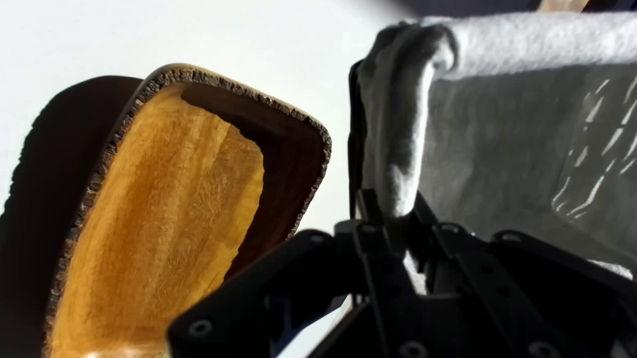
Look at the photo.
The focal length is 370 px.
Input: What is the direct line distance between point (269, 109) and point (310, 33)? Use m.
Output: I'd say 0.114 meters.
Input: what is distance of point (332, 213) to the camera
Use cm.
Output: It's 62.2 centimeters away.
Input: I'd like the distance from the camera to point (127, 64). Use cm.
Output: About 37.8 centimeters.
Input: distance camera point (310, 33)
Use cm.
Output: Close to 44.9 centimeters.
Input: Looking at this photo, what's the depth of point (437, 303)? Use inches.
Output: I'd estimate 3.7 inches.
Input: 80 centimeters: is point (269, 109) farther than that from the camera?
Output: No.
